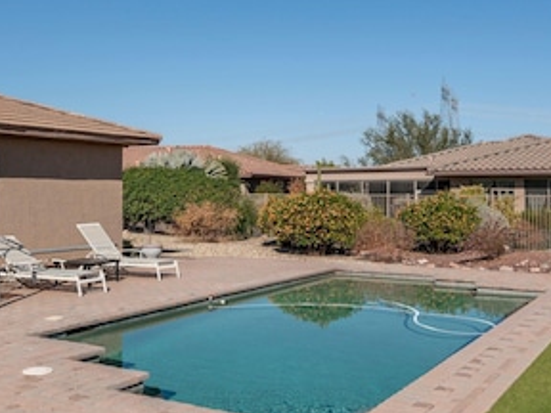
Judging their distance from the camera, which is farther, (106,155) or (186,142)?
(186,142)

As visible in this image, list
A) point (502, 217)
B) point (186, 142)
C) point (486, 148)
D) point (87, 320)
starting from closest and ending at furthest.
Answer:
1. point (87, 320)
2. point (502, 217)
3. point (486, 148)
4. point (186, 142)

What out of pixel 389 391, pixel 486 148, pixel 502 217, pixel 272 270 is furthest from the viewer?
pixel 486 148

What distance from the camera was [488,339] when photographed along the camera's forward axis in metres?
10.7

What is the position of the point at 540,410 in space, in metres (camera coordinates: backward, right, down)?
(-7.28, 2.53, 1.95)

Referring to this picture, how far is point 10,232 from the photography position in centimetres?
1694

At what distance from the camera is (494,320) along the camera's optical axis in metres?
13.6

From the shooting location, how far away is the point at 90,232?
17.1 meters

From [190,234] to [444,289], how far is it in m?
14.2

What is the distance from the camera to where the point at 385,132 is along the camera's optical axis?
68258 mm

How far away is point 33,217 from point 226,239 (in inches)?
459

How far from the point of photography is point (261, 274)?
1828 centimetres

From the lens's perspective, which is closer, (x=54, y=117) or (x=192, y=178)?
(x=54, y=117)

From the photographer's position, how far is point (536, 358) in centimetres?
955

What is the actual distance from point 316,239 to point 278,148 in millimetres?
54176

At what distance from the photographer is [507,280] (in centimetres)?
1736

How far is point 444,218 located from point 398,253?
166cm

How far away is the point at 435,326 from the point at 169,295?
4.99 metres

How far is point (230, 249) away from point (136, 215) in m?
7.26

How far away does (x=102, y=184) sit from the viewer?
20.0m

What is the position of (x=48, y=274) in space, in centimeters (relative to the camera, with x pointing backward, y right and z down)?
(-1432, -443, 133)

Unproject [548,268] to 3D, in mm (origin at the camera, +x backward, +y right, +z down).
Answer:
(-19112, 6832, 1563)

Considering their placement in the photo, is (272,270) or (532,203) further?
(532,203)
